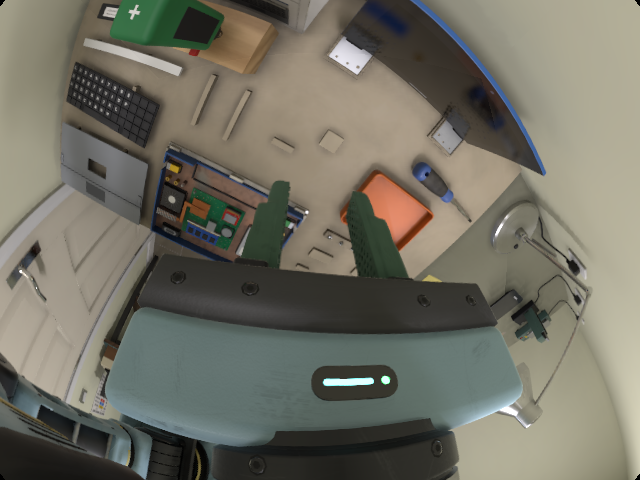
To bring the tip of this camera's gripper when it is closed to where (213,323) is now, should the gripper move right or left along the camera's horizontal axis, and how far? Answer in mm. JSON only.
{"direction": "left", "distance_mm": 24}

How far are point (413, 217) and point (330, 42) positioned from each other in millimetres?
339

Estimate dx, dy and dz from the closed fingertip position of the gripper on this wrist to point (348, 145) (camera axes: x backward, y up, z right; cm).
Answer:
(-20.1, 12.2, 4.5)

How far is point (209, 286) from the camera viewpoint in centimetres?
5.7

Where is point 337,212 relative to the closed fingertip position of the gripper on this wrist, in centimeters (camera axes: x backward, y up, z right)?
(-28.0, 2.4, 3.2)

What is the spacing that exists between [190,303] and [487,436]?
2.592 m

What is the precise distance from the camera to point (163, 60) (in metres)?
0.224

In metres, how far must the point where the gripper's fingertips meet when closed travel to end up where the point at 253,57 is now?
0.216

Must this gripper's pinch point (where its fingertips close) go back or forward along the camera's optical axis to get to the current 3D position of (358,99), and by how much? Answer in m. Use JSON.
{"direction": "forward", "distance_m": 0.155}

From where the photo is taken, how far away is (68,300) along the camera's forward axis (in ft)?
1.664

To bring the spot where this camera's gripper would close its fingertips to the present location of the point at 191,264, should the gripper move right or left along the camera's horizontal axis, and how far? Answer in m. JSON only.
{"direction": "left", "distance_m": 0.036}

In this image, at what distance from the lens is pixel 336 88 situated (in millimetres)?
295

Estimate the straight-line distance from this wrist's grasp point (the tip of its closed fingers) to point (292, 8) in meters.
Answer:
0.225

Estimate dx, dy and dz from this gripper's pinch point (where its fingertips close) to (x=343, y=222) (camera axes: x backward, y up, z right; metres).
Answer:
(-0.264, 0.005, 0.042)

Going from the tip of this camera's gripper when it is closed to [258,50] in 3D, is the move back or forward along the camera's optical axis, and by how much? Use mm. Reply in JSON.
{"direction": "forward", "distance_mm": 64}

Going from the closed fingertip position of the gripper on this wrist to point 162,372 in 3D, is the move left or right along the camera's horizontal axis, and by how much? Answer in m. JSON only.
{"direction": "left", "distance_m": 0.031}

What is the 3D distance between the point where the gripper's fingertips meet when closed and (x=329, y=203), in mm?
271

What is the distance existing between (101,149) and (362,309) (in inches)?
20.44

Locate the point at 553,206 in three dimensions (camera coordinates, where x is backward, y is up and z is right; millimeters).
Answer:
(-339, 73, 510)

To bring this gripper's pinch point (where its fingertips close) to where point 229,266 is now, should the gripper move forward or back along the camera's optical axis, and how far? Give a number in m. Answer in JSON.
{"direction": "back", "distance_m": 0.087}
